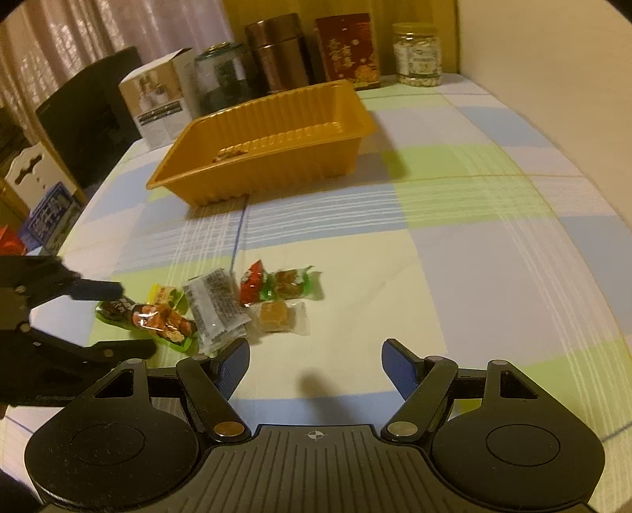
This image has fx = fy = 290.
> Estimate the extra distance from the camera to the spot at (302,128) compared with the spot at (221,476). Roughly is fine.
393 millimetres
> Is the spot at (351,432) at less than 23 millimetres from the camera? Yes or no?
no
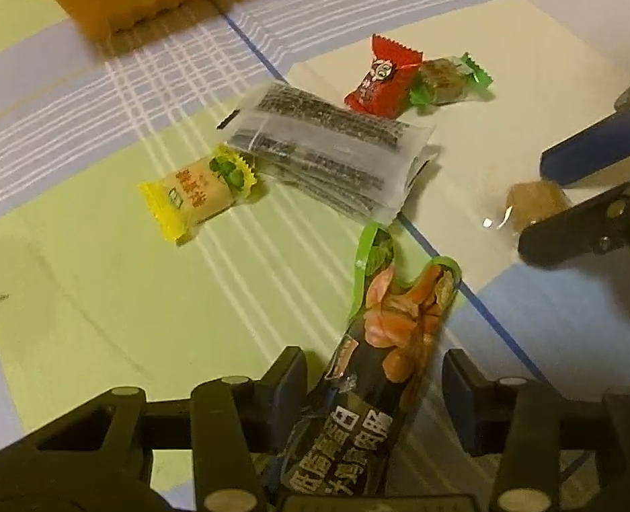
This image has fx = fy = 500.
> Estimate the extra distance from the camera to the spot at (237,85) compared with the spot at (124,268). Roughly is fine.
50 millimetres
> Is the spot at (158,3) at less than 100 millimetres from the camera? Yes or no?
no
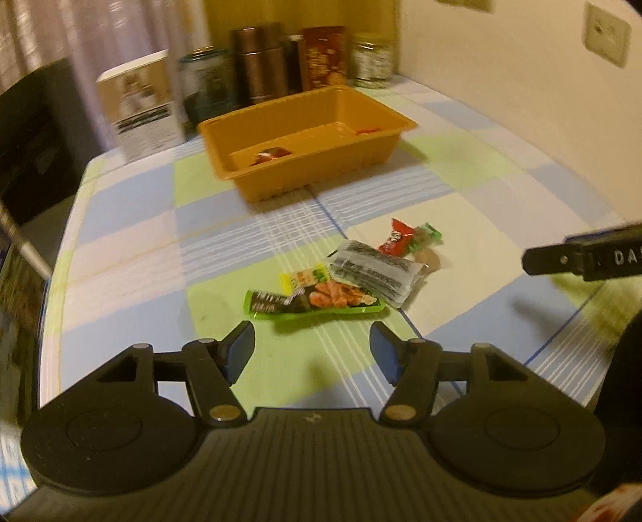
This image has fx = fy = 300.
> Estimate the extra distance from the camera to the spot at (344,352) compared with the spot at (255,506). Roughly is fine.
199 millimetres
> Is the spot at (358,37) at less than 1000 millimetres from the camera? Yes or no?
yes
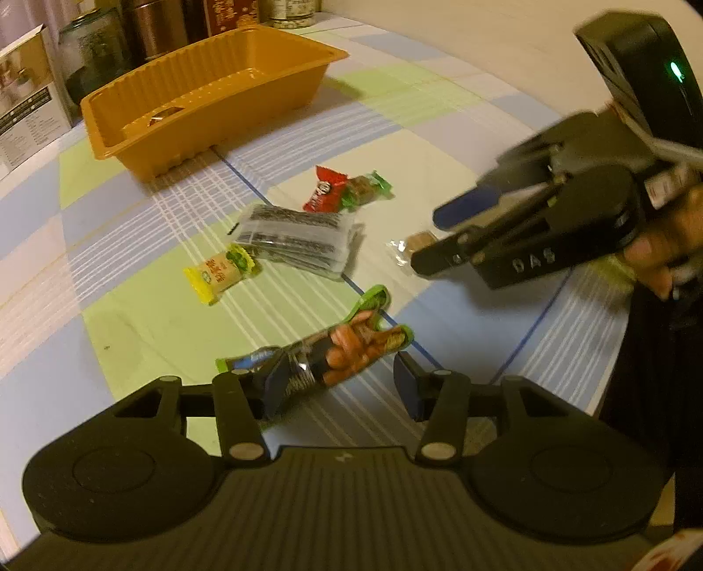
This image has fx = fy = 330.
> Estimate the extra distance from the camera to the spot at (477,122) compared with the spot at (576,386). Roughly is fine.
164 millimetres
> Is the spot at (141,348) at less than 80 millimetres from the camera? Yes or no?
no
